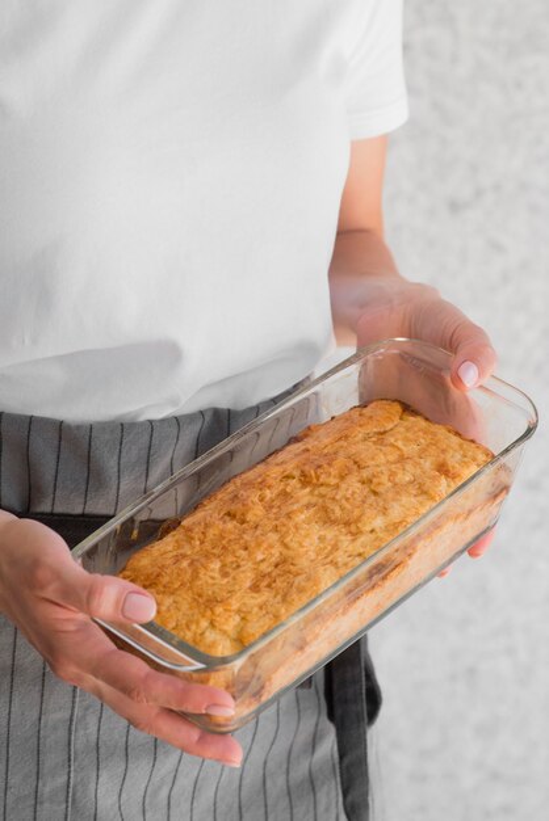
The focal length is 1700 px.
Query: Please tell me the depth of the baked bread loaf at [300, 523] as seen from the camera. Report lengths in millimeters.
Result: 894 mm
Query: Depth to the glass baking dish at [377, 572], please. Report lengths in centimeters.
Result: 87.0 cm
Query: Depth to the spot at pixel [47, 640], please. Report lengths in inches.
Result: 33.5 in
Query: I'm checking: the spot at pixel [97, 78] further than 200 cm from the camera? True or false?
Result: false
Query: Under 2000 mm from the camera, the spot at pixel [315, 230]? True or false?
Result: true
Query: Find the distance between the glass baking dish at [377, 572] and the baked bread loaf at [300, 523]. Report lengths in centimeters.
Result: 5.2 cm
